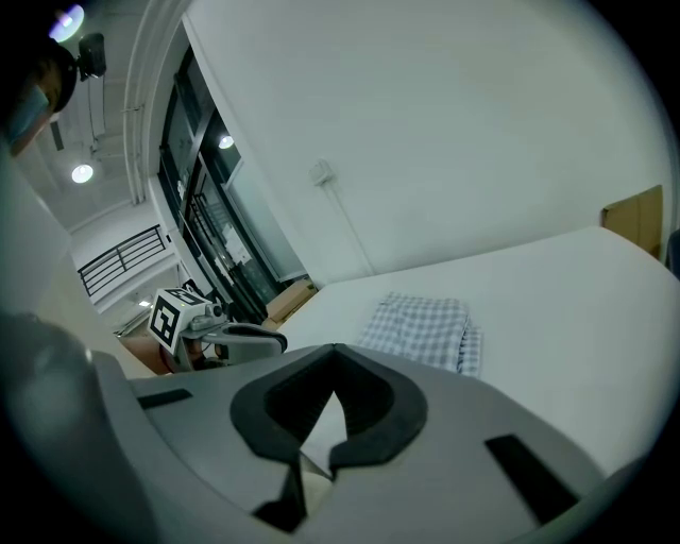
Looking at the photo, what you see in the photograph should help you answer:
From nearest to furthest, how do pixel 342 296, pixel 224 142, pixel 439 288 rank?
1. pixel 439 288
2. pixel 342 296
3. pixel 224 142

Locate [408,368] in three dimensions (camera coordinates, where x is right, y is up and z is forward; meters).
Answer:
(0.034, -0.048, 0.066)

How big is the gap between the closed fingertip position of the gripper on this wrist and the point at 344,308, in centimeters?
45.7

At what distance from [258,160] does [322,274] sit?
72.7cm

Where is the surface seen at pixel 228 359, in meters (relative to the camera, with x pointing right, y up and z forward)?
(-0.133, -0.113, 0.159)

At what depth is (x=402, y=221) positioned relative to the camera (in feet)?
1.90

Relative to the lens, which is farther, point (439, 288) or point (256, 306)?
point (256, 306)

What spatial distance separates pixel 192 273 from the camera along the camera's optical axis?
2.95 m

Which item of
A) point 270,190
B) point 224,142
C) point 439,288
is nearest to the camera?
point 439,288

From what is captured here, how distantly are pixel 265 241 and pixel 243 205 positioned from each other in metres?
0.45

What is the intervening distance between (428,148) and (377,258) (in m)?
0.48

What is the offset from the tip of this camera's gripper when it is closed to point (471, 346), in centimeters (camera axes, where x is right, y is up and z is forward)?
(22.3, -7.4, 9.1)

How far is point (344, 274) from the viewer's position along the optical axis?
836mm

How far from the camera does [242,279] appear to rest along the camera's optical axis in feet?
7.17

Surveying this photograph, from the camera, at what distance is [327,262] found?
851mm

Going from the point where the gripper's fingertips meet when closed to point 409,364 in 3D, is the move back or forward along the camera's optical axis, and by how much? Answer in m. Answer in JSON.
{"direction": "back", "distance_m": 0.037}

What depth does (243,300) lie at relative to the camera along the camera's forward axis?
251.5 centimetres

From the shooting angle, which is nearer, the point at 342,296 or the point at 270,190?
the point at 342,296

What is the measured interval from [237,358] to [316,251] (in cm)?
71.6

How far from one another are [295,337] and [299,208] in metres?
0.59

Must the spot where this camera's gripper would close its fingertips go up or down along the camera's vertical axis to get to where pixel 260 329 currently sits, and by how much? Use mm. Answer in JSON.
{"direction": "down", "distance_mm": 41}

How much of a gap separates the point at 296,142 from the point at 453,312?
0.84 meters

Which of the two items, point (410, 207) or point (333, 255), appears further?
point (333, 255)

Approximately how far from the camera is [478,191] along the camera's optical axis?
40.2cm

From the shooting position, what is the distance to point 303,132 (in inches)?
22.30

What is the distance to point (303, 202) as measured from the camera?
73.9 cm

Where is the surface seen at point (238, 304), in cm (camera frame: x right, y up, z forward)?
(-189.7, -70.6, 277.2)
